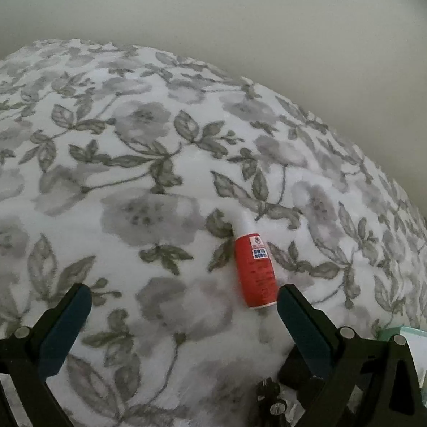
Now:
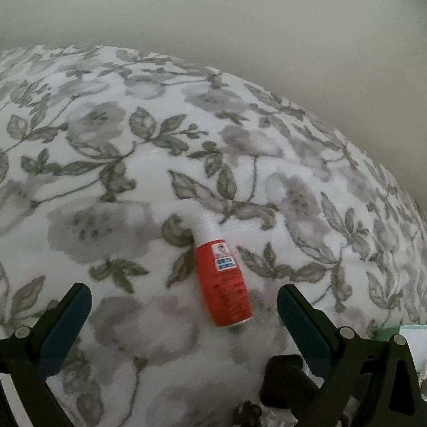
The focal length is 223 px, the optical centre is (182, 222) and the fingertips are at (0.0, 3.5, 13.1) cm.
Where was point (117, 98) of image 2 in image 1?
[161, 100]
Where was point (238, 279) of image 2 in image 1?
[269, 268]
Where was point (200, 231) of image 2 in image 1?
[239, 225]
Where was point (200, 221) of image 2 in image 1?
[239, 216]
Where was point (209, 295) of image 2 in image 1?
[245, 279]
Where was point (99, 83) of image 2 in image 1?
[143, 84]
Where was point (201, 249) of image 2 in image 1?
[240, 240]
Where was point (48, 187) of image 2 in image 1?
[98, 176]
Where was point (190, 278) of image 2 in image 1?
[228, 265]
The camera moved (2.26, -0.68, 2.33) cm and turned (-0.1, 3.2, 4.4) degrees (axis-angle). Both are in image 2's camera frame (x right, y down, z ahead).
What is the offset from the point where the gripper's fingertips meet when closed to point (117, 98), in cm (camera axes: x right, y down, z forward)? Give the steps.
In image 1: (161, 100)
Lens distortion: too large to triangulate
Depth ≈ 21.3 cm
Right of the camera ≈ -7.2 cm
Down from the camera ≈ -13.8 cm
Offset = (right, down, depth) − fingertips = (-7.2, -13.8, 21.3) − (0.0, 3.5, 13.1) = (-7.2, -17.3, 8.2) cm
Would closing now pinch that exact spot? no
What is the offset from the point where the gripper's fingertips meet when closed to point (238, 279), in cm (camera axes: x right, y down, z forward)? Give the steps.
In image 1: (269, 268)
Lens distortion: too large to triangulate
Depth ≈ 12.9 cm
Right of the camera ≈ 3.4 cm
Down from the camera ≈ 3.4 cm
Offset = (right, down, depth) − fingertips = (3.4, 3.4, 12.9) − (0.0, 3.5, 13.1) = (3.4, -0.1, -0.2) cm
Would closing now pinch that exact spot? maybe
